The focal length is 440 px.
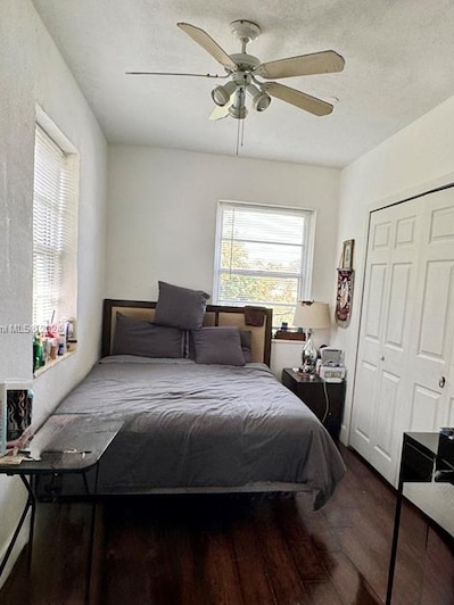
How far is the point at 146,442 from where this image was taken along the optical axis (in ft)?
7.86

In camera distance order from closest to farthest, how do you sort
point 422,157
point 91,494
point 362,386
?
point 91,494, point 422,157, point 362,386

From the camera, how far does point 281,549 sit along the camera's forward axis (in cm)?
221

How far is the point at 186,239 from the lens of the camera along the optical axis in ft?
14.8

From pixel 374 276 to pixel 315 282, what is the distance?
1.08 meters

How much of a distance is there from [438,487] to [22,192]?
105 inches

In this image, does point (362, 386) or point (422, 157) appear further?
point (362, 386)

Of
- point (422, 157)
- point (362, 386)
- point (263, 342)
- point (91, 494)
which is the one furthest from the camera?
point (263, 342)

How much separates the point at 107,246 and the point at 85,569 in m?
3.00

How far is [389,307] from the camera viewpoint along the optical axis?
3.24 m

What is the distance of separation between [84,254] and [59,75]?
48.2 inches

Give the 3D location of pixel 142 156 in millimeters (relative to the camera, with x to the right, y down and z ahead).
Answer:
(-780, -1386, 4472)

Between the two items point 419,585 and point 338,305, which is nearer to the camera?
point 419,585

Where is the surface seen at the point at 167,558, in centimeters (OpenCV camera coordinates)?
(-28, 126, 214)

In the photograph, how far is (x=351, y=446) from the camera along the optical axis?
375 centimetres

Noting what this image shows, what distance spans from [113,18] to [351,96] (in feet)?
4.57

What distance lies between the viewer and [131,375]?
338 cm

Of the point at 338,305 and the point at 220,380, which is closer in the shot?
the point at 220,380

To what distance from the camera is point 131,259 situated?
4.49m

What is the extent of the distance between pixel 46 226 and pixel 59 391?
1013mm

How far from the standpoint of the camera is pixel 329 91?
2733mm

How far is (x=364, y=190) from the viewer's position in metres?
3.87

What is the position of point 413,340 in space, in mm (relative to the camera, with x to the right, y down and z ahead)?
(1263, 261, 2855)
